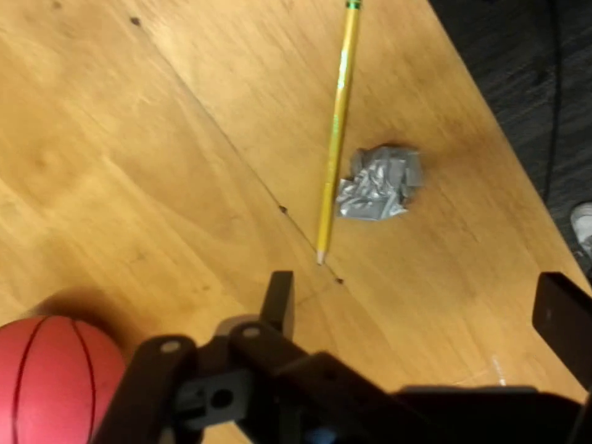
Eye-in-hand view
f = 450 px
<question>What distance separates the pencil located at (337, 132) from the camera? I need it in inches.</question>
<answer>Approx. 11.0 in.</answer>
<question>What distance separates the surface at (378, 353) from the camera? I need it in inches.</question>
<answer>Approx. 13.8 in.</answer>
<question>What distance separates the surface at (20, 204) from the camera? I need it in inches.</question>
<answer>Approx. 13.5 in.</answer>
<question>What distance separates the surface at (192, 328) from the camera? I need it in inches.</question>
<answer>Approx. 14.5 in.</answer>
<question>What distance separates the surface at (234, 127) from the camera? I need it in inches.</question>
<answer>Approx. 11.5 in.</answer>
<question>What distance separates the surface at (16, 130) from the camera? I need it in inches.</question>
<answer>Approx. 12.6 in.</answer>
